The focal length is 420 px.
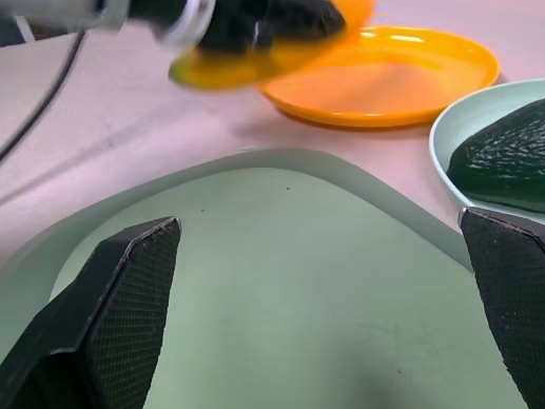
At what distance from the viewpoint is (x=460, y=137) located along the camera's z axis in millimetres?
250

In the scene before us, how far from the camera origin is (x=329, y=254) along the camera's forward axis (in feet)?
0.657

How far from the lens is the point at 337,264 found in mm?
195

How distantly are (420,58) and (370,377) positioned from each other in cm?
31.5

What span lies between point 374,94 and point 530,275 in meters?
0.281

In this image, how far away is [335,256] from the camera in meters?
0.199

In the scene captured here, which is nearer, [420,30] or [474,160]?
[474,160]

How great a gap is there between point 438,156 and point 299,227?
3.48 inches

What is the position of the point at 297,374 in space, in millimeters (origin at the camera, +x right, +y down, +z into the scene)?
(9, 63, 154)

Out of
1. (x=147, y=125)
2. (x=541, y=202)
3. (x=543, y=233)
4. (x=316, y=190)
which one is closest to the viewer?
(x=543, y=233)

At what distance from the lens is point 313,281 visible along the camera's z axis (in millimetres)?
188

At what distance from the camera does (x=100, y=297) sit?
6.4 cm

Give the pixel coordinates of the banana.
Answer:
(254, 54)

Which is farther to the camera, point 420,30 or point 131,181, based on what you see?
point 420,30

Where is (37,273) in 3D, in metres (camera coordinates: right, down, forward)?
(-0.118, 0.035, 0.210)

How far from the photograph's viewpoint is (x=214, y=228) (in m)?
0.225

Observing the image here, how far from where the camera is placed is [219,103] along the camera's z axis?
35.7 centimetres

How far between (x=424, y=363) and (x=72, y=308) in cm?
13.0
